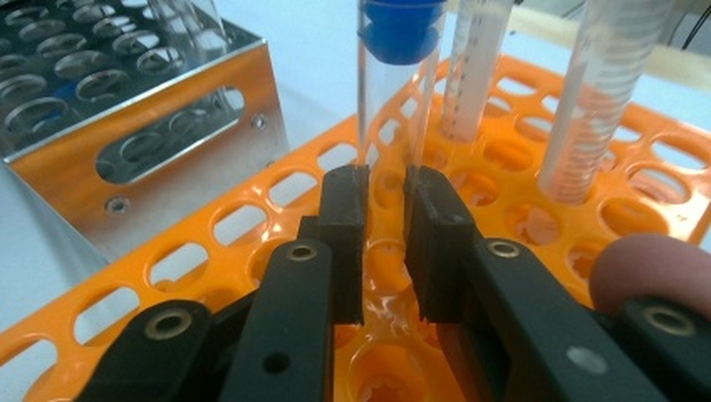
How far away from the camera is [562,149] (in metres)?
0.110

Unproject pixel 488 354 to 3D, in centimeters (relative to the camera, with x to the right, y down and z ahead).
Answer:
(2.4, 2.8, 6.5)

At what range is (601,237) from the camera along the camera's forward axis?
0.113 meters

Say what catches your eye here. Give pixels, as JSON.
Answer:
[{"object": "clear blue-capped tube", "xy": [394, 82]}]

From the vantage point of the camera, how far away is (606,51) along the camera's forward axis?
0.085 m

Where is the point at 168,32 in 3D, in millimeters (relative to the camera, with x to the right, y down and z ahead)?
(-83, -75, 161)

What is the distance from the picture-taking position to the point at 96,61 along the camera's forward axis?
0.147 metres

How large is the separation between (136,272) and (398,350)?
0.082 m

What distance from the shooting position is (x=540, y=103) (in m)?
0.160

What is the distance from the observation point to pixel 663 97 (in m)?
0.236

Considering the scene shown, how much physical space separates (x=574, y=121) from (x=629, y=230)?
45 mm

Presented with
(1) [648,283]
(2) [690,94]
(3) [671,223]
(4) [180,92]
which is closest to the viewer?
(1) [648,283]

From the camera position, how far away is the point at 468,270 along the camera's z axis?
0.072 meters

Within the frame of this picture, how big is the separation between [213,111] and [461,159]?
10.9 cm

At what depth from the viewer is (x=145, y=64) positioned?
0.145 meters

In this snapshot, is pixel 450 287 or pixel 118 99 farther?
pixel 118 99

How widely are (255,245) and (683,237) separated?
0.133m

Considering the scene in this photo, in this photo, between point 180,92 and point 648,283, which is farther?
point 180,92
